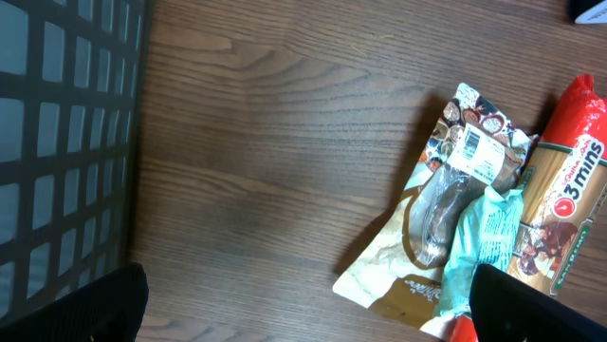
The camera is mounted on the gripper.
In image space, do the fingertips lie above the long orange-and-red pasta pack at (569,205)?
no
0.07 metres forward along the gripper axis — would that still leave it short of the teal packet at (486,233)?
yes
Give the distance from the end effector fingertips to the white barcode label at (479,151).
approximately 0.237 metres
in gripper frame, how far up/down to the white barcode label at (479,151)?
0.030 metres down
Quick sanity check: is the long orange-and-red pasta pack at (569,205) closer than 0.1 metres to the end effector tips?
no
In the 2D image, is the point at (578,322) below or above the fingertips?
below
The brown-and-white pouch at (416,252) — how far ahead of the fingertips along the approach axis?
approximately 0.150 metres
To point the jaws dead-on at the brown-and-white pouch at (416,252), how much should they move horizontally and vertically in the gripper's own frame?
0.103 metres to the right, then 0.118 metres down
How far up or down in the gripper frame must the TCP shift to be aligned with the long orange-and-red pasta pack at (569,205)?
0.074 metres down
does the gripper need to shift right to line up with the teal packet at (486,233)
yes
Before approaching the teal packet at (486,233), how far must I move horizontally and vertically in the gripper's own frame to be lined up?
0.155 metres to the right, then 0.089 metres down
